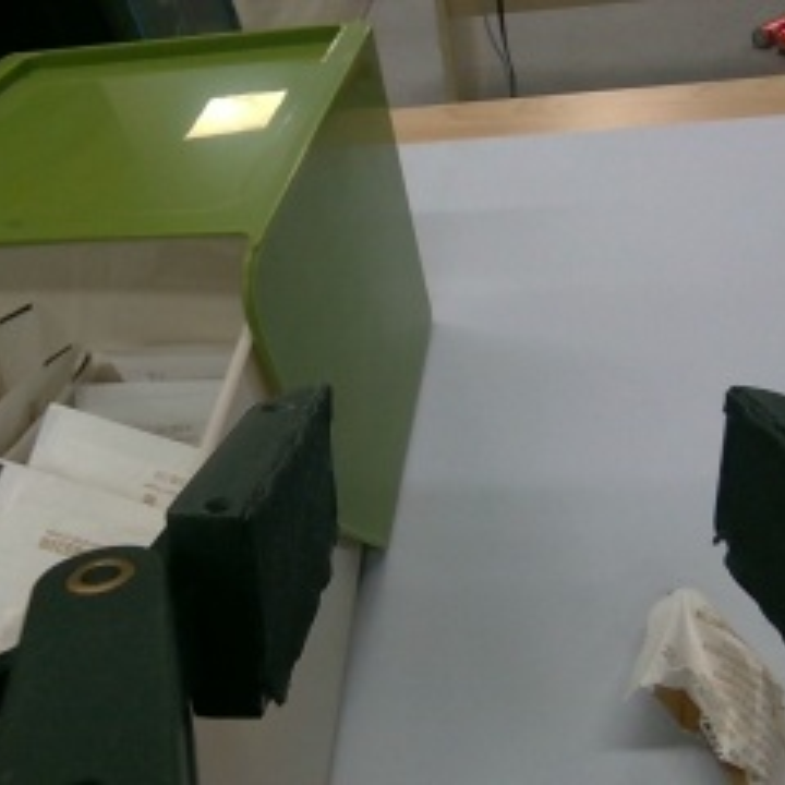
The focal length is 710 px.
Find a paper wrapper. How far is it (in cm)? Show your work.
Location: (698, 668)
Edges: (701, 737), (766, 672)
Size in the image = √((766 − 701)² + (737 − 672)²) = 92 px
Physical size ≈ 2.3 cm
Distance from the camera = focal length × physical size / size in the image = 710 × 2.3 / 92 = 17.7 cm
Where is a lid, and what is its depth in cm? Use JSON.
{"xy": [116, 139], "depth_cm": 19.8}
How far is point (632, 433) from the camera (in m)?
0.264
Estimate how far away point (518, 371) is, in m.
0.293
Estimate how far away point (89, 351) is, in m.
0.202
